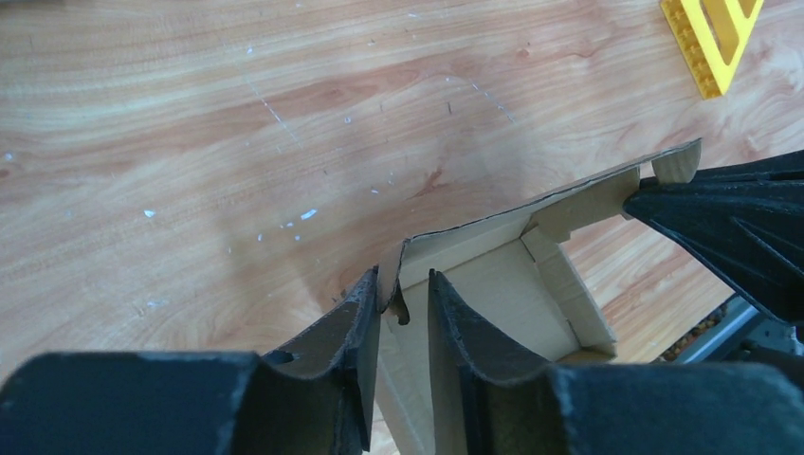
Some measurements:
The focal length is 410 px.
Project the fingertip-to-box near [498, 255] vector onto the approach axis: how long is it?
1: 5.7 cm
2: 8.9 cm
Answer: 1: 5.7 cm
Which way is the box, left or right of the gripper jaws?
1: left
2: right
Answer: 2: right
